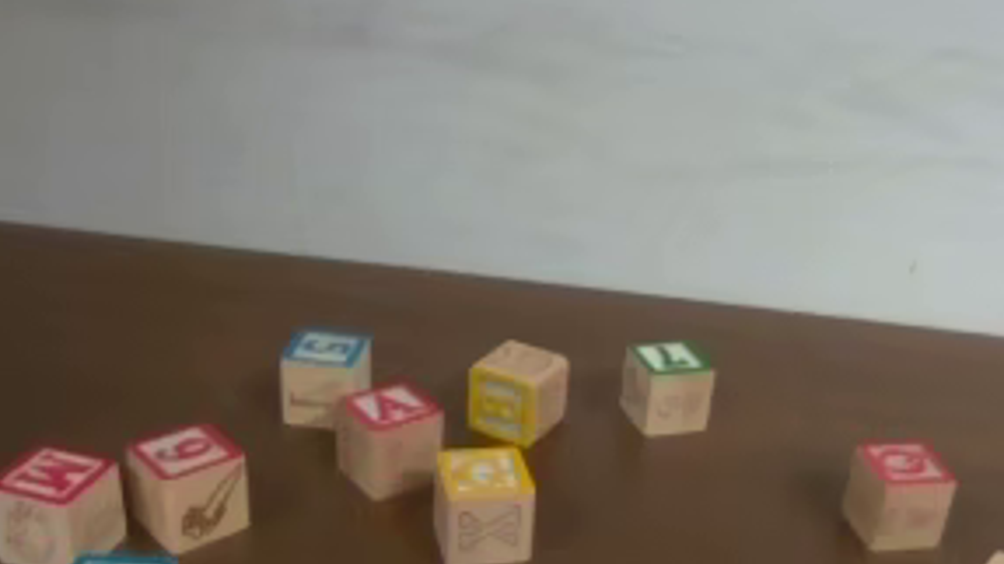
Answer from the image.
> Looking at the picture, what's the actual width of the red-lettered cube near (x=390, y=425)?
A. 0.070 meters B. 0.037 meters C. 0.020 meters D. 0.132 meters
B
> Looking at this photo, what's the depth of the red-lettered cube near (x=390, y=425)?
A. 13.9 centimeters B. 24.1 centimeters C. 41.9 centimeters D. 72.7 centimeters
C
